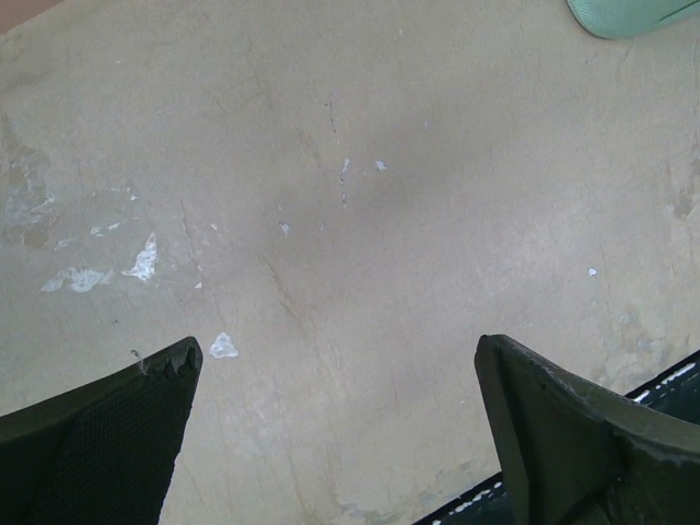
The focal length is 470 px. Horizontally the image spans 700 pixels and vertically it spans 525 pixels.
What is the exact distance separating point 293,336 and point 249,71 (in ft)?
0.537

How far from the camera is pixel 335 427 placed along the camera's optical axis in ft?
1.033

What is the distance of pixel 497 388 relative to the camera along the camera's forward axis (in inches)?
5.47

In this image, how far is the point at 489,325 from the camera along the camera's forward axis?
316 mm

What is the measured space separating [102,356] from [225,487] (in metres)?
0.117

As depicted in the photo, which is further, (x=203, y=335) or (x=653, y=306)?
(x=653, y=306)

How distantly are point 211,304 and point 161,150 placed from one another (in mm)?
97

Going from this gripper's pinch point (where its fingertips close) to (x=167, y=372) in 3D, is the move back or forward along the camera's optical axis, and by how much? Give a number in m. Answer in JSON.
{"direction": "back", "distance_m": 0.023}

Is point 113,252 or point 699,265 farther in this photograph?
point 699,265

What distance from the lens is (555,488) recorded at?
0.331ft

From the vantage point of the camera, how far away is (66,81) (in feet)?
0.899

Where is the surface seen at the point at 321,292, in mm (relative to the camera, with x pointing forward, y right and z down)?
(302, -18, 19)

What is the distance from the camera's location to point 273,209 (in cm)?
29.3

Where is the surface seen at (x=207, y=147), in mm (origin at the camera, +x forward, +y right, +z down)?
(285, -85, -69)

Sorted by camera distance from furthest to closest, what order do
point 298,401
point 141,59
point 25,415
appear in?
point 298,401, point 141,59, point 25,415

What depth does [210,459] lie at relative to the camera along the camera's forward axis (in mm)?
310

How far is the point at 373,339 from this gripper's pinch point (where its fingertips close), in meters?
0.164

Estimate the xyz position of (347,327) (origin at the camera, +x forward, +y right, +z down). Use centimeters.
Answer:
(30.7, -0.2, 4.2)

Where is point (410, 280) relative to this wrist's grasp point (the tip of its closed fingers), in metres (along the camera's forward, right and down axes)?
(0.159, 0.040, -0.015)

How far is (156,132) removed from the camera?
28.2 cm

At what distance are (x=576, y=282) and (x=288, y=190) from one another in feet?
0.673

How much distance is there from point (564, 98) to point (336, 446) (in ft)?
0.907

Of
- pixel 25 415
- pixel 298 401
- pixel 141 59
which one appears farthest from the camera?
pixel 298 401

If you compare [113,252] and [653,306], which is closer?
[113,252]

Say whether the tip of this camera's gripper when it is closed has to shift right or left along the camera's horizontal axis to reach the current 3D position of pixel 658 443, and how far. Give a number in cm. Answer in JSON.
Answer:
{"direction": "right", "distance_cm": 4.6}

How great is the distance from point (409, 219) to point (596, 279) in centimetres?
14.0

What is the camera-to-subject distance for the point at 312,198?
0.966ft
